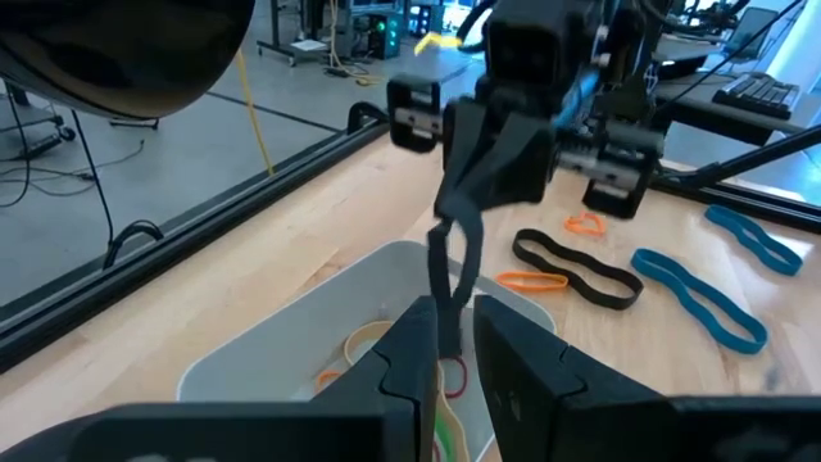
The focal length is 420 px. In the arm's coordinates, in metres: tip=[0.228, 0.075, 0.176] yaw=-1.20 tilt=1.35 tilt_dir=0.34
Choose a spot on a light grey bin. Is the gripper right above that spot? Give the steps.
Light grey bin: at (263, 367)
Going straight down, the gripper lands: below the picture
Error right in the picture: about -0.083 m
Error up in the picture: about 0.086 m
Picture right, in the arm's axes = (cos(yaw), sin(yaw)) = (cos(-1.20), sin(-1.20)) = (0.362, -0.932)
Picture up, in the arm's axes = (-sin(yaw), cos(yaw)) = (0.932, 0.362)
Move = error right * picture right + error up * picture up = -0.083 * (0.362, -0.932) + 0.086 * (0.932, 0.362) = (0.050, 0.108) m
Goal = tip + move = (0.228, 0.075) + (0.050, 0.108) = (0.278, 0.183) m
Length of the move = sqrt(0.050^2 + 0.108^2) = 0.119 m
Lined up (within 0.02 m)? 0.119 >= 0.02, so no
